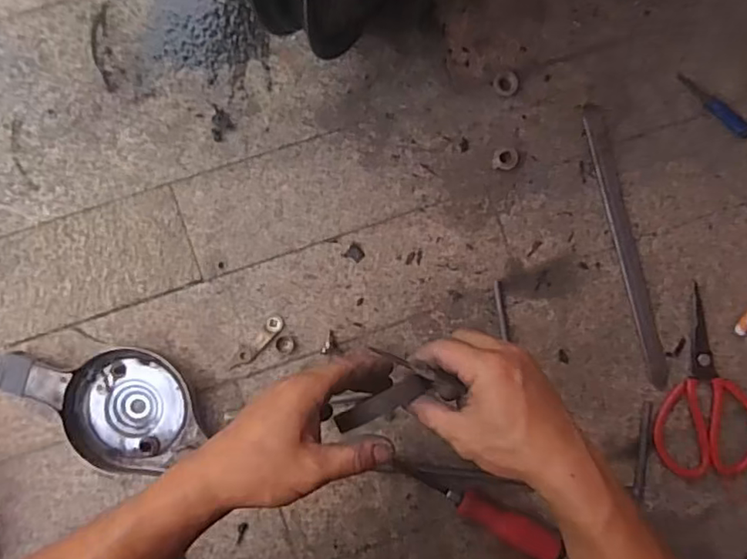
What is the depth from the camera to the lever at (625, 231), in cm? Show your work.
Edge pixels: (588, 105), (662, 391)
Physical size parallel to the image plane ≈ 30.2 cm
Size in the image = √((662 − 588)² + (391 − 105)²) = 295 px
Focal length ≈ 590 px
Distance from the camera = focal length × physical size / size in the image = 590 × 30.2 / 295 = 60.4 cm
